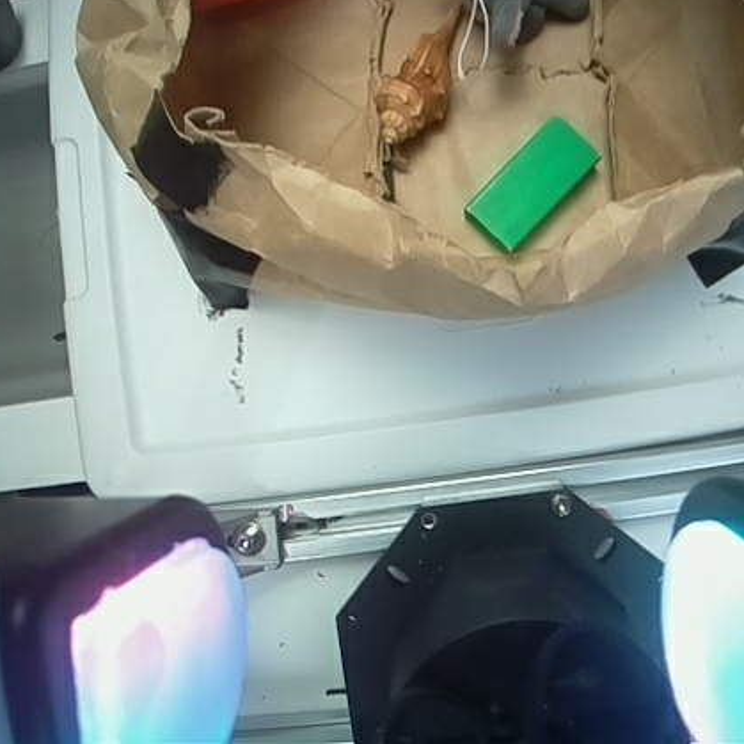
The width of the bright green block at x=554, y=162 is three centimetres.
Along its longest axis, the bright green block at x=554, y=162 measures six centimetres.
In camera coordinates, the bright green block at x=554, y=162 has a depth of twenty-six centimetres.
